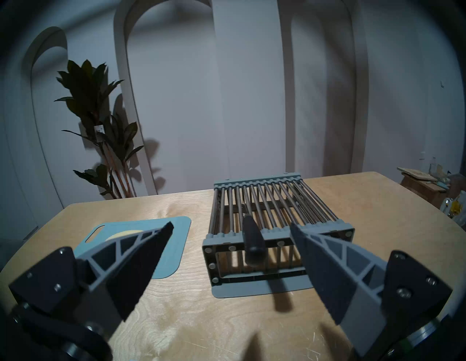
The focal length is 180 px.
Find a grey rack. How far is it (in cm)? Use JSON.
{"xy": [288, 196], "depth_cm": 34.5}
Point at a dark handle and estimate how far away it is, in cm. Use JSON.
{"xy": [254, 243], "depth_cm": 17.1}
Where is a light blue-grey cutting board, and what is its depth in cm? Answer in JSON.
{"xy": [170, 258], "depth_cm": 33.3}
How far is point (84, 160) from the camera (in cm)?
166.6
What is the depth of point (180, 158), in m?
1.730
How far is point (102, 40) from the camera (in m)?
1.122
